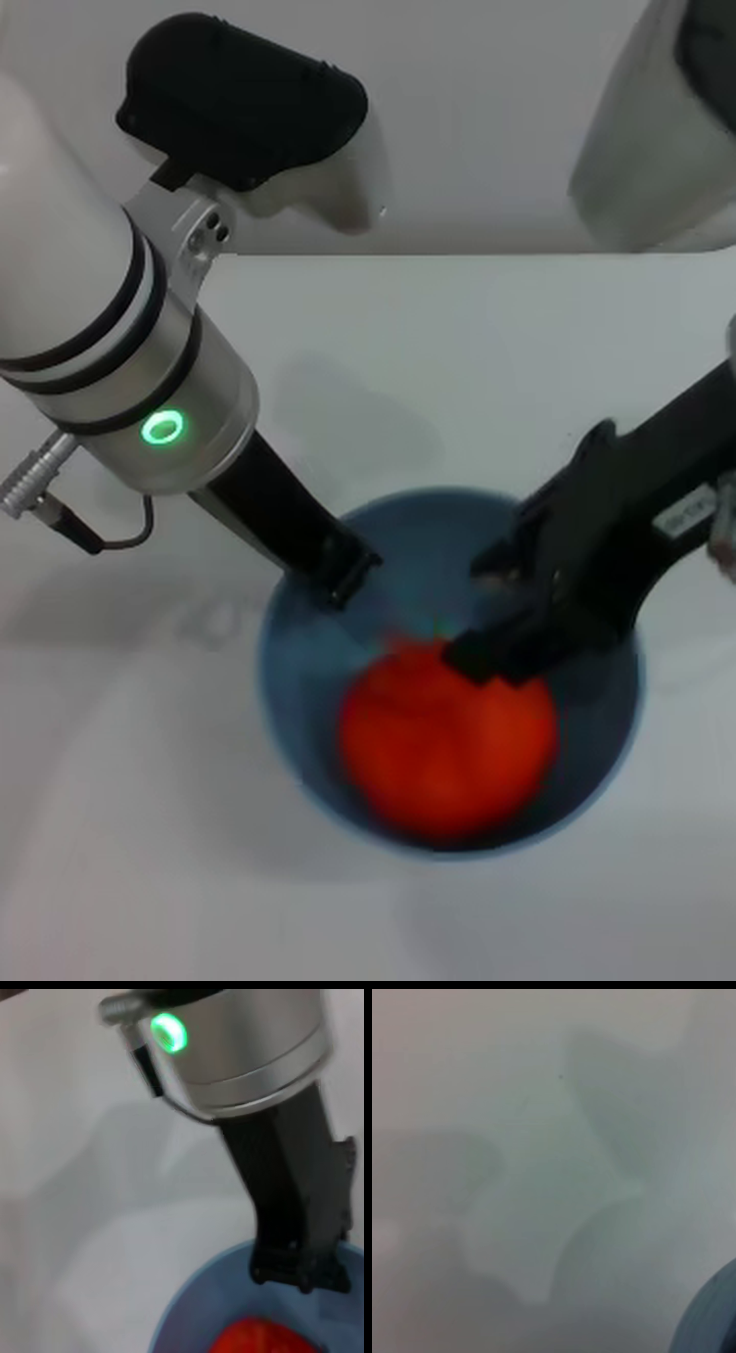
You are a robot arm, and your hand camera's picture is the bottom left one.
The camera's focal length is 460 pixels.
Estimate the distance between the camera and the bowl at (190, 1314). Reply in plain English. The camera sees the bowl at (190, 1314) at a depth of 31.1 centimeters.
Checking: how far is the orange at (259, 1337) from my camera right now? Reply in plain English. The camera depth at the orange at (259, 1337) is 31.6 centimeters.
Which is closer: the spot at pixel (270, 1092), the spot at pixel (360, 1070)? Reply in plain English. When the spot at pixel (270, 1092) and the spot at pixel (360, 1070) are compared by distance to the camera, the closer is the spot at pixel (270, 1092).
Distance of the spot at pixel (74, 1259) from camera < 60 centimeters? True or false? True
In this picture, how far from the camera is the spot at pixel (350, 1118)? Reply in plain English. The camera depth at the spot at pixel (350, 1118) is 39.1 centimeters.
which of the spot at pixel (293, 1181) and the spot at pixel (143, 1211) does the camera see from farther away
Reply in plain English. Of the spot at pixel (293, 1181) and the spot at pixel (143, 1211), the one farther from the camera is the spot at pixel (143, 1211).
